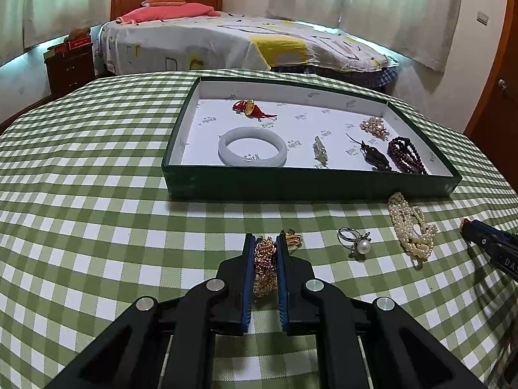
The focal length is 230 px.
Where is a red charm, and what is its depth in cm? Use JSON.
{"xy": [248, 107], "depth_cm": 28.5}
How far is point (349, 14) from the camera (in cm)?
133.0
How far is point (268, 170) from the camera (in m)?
0.162
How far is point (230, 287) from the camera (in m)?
0.072
